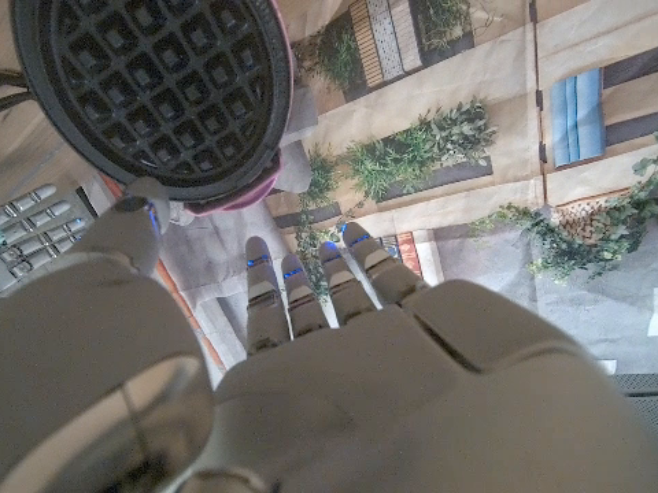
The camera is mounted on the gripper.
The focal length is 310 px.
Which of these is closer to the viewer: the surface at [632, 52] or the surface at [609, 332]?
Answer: The surface at [632, 52]
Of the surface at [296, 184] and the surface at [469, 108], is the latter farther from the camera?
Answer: No
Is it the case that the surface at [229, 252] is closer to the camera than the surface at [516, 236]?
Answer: No
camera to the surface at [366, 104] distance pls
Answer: Approx. 0.558m
